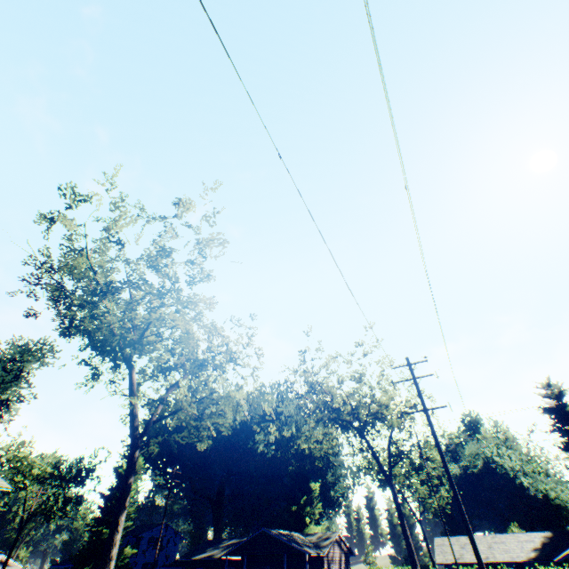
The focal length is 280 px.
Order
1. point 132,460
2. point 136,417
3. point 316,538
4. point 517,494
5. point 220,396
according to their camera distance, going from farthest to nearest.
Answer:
point 517,494 → point 316,538 → point 220,396 → point 136,417 → point 132,460

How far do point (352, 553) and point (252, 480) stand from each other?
22192 millimetres

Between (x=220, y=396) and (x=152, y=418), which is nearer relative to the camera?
(x=152, y=418)

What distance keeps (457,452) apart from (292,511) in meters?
47.8

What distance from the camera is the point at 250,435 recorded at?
58.6m

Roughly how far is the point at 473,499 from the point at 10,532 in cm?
11535

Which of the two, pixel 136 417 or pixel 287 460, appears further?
pixel 287 460

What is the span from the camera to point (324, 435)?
56.8 meters

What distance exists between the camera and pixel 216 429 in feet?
193

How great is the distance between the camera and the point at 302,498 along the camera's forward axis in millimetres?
53906

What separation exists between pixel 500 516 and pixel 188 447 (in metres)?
62.5

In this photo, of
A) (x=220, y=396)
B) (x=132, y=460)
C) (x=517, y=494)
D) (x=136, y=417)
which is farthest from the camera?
(x=517, y=494)

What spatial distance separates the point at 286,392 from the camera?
65.4 meters

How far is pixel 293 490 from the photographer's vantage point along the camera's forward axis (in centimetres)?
5641

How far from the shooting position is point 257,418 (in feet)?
206

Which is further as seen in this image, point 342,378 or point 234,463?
point 234,463

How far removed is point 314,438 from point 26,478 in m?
52.0

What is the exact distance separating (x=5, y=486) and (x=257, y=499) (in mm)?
48011

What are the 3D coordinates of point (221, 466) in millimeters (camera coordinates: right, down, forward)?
(-13150, 38144, 59688)

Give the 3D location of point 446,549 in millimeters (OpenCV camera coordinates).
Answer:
(18286, 29908, 32062)

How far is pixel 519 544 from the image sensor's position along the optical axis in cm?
3041

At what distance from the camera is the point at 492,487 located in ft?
169

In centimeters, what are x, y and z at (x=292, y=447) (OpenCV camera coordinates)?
(147, 3165, 5519)
